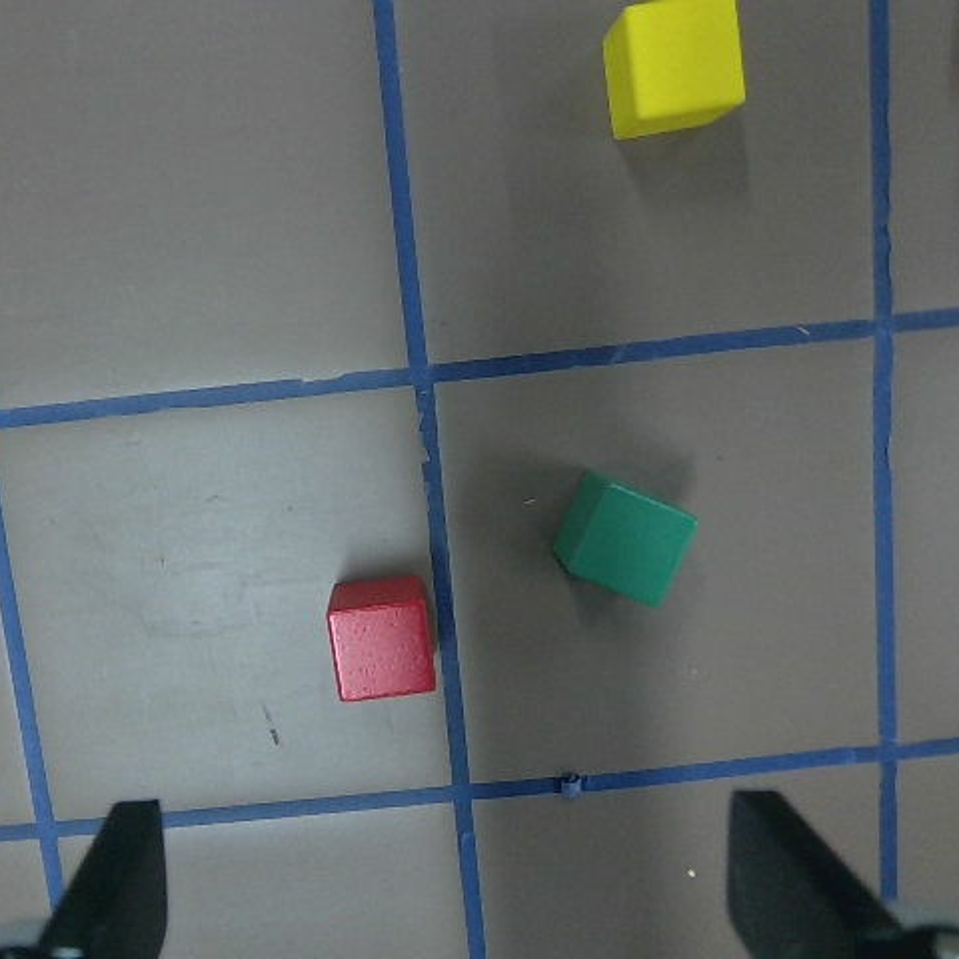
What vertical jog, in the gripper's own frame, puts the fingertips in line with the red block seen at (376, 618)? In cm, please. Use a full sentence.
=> The up/down offset of the red block seen at (376, 618) from the tool axis, in the gripper's own frame, is 4.1 cm down.
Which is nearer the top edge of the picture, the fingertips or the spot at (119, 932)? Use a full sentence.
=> The fingertips are nearer the top of the picture than the spot at (119, 932).
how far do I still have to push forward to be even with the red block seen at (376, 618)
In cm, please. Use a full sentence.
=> The along-axis distance from the fingertips to the red block seen at (376, 618) works out to 29.4 cm.
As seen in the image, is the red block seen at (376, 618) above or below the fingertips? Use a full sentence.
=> The red block seen at (376, 618) appears above the fingertips in the image.
